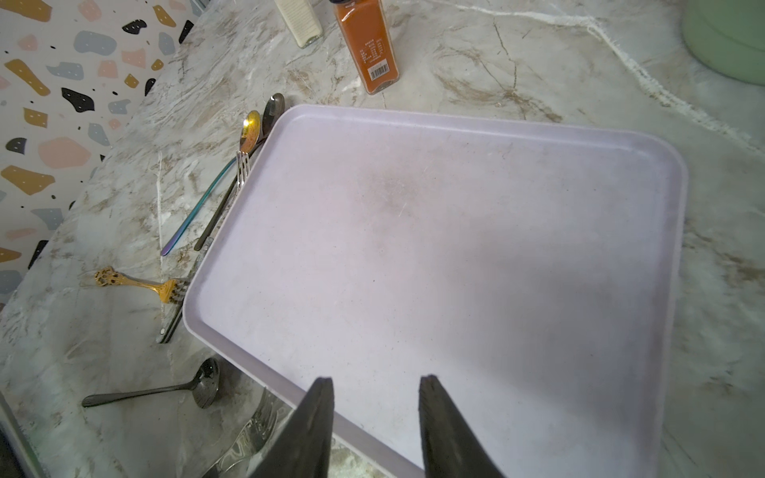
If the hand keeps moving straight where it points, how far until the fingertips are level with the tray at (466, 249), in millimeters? 128 mm
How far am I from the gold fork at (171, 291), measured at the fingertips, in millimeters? 319 mm
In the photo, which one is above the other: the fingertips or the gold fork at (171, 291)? the gold fork at (171, 291)
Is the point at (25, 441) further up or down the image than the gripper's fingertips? down
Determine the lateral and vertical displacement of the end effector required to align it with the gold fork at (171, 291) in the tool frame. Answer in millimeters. left by 239 mm, then down by 101 mm
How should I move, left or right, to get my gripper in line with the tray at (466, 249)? right
